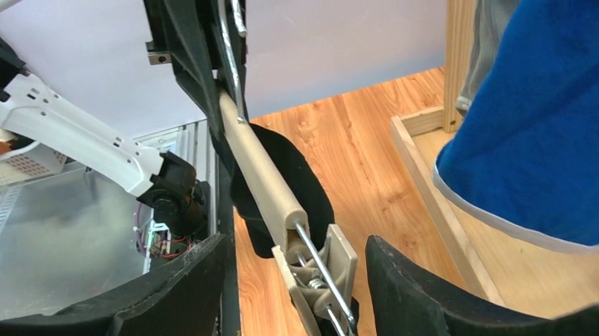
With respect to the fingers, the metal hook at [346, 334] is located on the right.
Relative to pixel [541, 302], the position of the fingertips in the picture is higher.
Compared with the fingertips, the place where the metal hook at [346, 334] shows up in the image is lower.
